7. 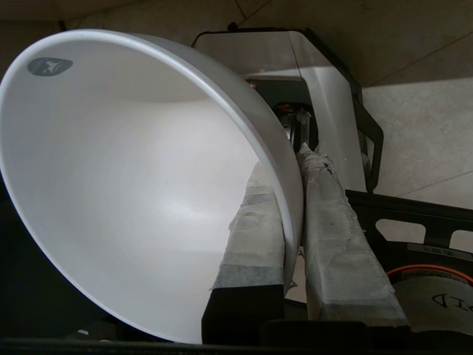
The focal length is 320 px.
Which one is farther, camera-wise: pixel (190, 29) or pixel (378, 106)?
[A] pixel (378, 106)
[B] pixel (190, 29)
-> [B]
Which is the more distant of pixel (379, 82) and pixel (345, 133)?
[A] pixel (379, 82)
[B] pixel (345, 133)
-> [A]
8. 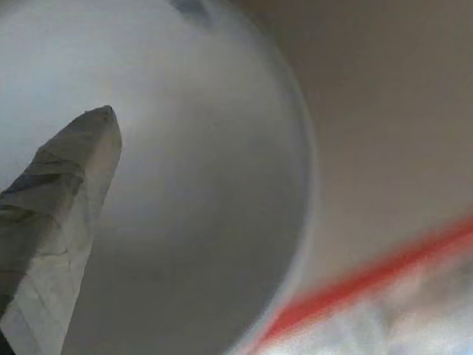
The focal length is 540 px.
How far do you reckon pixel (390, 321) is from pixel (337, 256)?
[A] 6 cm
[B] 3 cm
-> [A]
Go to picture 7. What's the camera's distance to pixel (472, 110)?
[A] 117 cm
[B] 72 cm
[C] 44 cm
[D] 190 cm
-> [B]
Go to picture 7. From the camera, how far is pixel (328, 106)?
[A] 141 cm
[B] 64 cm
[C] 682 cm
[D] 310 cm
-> [B]
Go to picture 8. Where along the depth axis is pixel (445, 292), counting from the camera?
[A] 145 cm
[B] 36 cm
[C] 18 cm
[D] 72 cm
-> [B]
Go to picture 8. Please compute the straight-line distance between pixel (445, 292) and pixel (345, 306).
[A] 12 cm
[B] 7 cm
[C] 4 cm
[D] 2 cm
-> [B]
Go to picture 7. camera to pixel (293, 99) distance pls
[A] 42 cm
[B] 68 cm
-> [B]
